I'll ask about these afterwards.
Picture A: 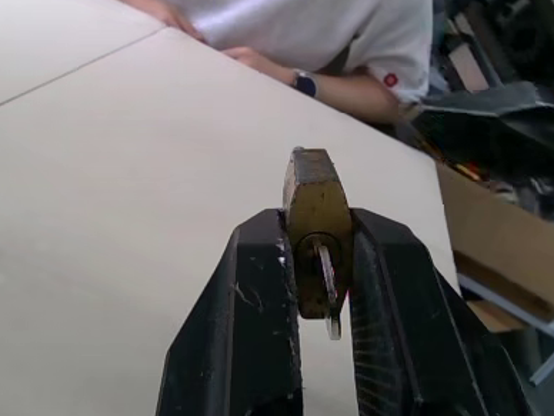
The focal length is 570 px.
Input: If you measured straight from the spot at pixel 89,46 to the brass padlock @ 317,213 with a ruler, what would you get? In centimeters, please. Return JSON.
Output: {"estimate_cm": 49}
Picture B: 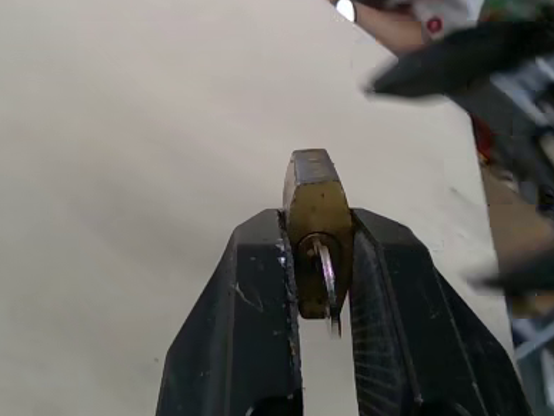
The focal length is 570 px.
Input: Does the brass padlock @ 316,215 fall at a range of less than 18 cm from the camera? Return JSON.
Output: {"estimate": true}
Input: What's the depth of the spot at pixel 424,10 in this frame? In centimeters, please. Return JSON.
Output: {"estimate_cm": 74}
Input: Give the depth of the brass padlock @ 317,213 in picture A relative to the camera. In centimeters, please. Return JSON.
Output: {"estimate_cm": 10}
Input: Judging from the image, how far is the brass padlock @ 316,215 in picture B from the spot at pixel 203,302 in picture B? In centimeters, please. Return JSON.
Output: {"estimate_cm": 3}
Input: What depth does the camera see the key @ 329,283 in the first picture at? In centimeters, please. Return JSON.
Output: {"estimate_cm": 9}
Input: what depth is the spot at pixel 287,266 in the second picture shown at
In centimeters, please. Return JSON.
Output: {"estimate_cm": 8}
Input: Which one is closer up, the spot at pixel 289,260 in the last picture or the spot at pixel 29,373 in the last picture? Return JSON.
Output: {"estimate": "spot at pixel 289,260 in the last picture"}
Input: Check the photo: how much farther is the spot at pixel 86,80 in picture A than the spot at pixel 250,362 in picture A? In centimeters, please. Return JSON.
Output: {"estimate_cm": 40}
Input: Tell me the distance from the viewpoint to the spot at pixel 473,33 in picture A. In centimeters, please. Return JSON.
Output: {"estimate_cm": 18}
